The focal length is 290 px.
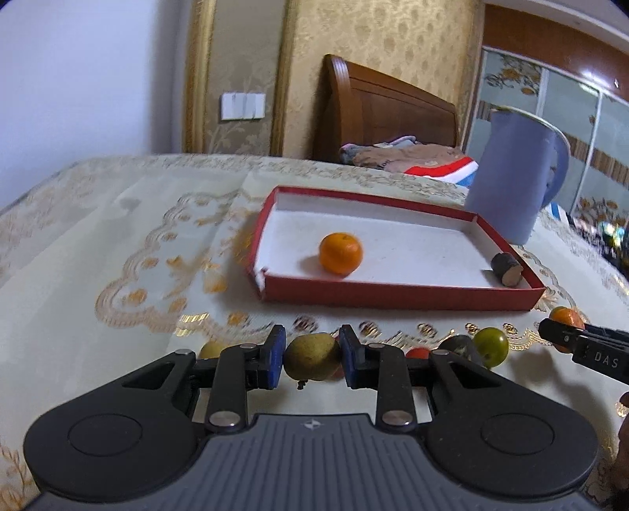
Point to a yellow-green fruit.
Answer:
(312, 357)

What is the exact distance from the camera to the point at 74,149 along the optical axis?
0.599 meters

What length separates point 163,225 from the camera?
0.339m

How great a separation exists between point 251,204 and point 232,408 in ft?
1.215

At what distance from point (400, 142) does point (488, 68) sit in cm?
273.0

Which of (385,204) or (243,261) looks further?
(385,204)

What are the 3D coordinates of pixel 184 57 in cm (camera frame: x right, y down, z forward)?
(-38.7, -61.8, 67.2)

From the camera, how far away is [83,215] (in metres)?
0.332

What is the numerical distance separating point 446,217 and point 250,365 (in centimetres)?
41.3

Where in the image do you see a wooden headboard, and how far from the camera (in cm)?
(388, 114), 146.7 cm

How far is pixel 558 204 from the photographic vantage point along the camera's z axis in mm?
2591

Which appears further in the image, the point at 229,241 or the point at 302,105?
the point at 302,105

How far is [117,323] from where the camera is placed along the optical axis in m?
0.201

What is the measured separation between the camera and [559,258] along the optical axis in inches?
17.05

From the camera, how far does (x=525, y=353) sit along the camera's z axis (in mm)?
226

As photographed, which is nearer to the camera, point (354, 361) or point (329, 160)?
point (354, 361)

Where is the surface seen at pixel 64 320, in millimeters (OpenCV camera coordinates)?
(-217, 52, 186)

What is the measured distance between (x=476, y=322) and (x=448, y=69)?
8.796 ft

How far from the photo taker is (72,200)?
373mm
